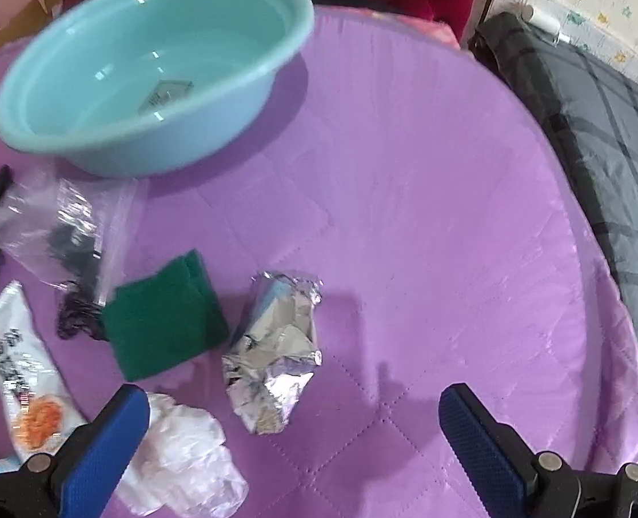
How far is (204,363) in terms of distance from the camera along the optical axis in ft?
0.663

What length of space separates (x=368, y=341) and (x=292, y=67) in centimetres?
27.4

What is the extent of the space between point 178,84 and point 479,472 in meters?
0.372

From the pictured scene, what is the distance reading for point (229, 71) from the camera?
30.7 cm

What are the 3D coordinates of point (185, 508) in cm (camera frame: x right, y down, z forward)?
(-6.8, 13.0, 14.0)

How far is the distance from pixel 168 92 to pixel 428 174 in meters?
0.252

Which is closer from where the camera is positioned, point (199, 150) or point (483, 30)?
point (199, 150)

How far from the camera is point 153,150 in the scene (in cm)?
20.6

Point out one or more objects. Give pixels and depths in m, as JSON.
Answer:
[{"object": "crumpled foil wrapper", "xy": [275, 346], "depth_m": 0.162}, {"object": "teal plastic basin", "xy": [148, 66], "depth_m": 0.306}, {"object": "crumpled white bag", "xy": [184, 466], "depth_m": 0.143}, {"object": "green cloth", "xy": [164, 318], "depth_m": 0.201}]

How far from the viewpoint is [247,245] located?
9.30 inches

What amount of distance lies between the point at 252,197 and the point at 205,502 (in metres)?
0.204

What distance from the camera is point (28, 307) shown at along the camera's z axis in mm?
205

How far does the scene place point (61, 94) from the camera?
0.246 meters

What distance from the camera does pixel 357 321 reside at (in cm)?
21.8

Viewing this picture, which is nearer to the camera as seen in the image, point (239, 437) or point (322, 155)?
point (239, 437)

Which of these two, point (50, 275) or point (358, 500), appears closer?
point (358, 500)

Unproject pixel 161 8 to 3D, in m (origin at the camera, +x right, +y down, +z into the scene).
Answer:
(-0.162, -0.275, 0.279)

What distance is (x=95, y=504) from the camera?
6.0 centimetres
